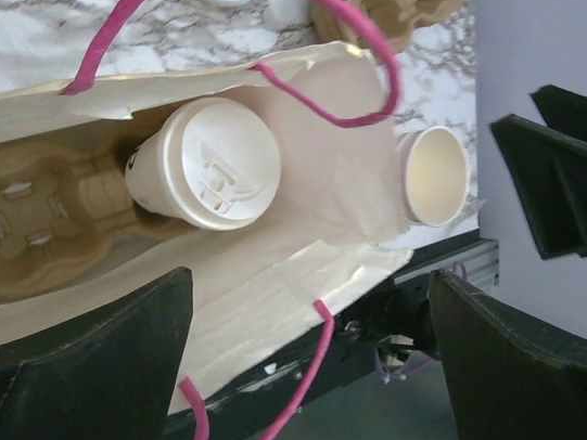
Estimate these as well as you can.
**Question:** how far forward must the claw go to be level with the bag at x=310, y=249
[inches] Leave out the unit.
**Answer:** 2.9

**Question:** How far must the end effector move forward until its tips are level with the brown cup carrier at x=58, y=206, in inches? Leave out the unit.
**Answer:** 6.1

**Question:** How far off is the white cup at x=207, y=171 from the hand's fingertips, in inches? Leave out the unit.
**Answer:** 5.9

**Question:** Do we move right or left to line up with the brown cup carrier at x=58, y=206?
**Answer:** left

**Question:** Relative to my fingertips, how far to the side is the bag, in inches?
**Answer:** 0.2 left

